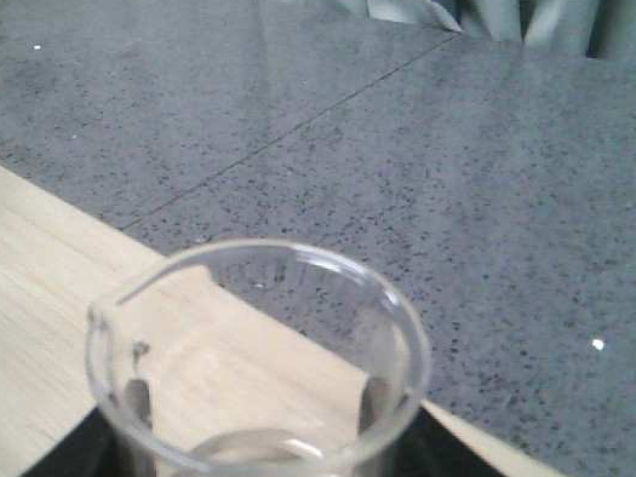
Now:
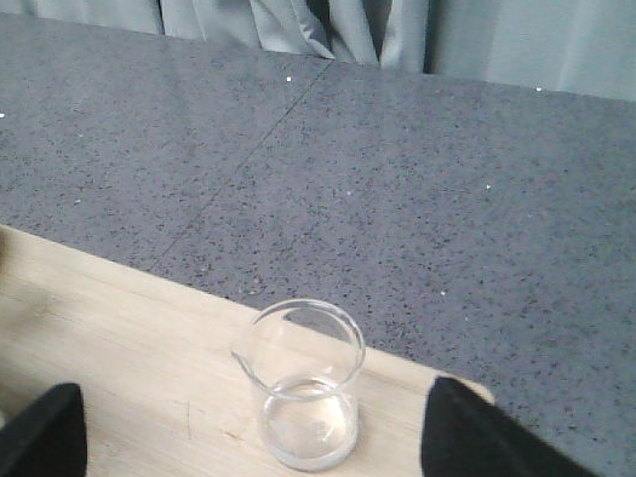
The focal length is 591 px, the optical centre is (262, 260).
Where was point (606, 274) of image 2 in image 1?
out of view
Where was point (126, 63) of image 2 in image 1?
[200, 16]
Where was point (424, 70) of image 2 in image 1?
[588, 54]
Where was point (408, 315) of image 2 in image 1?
[528, 369]
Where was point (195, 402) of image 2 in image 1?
hidden
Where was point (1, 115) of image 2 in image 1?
[37, 47]
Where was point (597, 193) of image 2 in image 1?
out of view
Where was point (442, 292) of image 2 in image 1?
[598, 342]
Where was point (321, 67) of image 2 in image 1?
[442, 38]
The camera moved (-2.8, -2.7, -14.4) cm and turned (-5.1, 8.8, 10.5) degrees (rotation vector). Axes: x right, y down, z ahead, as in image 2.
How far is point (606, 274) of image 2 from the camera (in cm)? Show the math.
In image 1: out of view, so can't triangulate
Depth by eye ~ 34.9 cm
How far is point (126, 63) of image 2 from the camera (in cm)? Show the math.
In image 1: (200, 16)
Lens distortion: small
Corrected for the turn = (200, 16) rotated by (5.1, -8.8, -10.5) degrees = (49, -32)
Parallax in y = -32 - 63 = -95 px
Pixels from centre = -32 - 260 = -292 px
Depth = (focal length * move down - pixels from centre * move ahead) / parallax = (591 * (-2.7) - (-292) * (-14.4)) / (-95) = (-1595.7 - 4204.8) / (-95) = -5800.5 / (-95) = 61.1 cm
